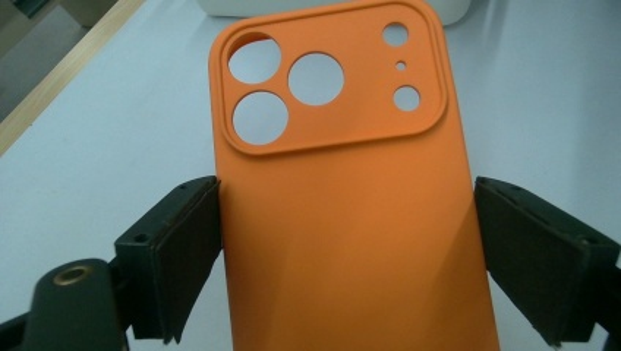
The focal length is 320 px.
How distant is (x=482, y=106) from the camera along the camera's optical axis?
21.4 cm

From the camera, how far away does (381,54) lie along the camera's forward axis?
3.43 inches

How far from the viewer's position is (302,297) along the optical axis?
0.275ft

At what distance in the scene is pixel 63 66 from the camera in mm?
407

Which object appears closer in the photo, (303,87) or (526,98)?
(526,98)

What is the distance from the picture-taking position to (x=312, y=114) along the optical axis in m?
0.087

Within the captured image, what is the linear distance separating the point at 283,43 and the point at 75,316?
0.078 meters

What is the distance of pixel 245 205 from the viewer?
8.7 cm

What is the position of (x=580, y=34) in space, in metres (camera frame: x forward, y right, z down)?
(0.221, 0.189, -0.099)

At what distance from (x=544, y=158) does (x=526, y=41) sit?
0.099m

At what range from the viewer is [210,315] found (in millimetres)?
190

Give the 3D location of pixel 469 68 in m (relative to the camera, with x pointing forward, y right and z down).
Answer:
(0.231, 0.116, -0.079)

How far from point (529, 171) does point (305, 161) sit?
0.535ft

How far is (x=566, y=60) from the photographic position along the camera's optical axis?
0.703 feet

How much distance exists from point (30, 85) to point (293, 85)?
1895mm

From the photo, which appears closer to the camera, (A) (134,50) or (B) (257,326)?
(B) (257,326)

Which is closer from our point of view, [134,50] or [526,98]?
[526,98]
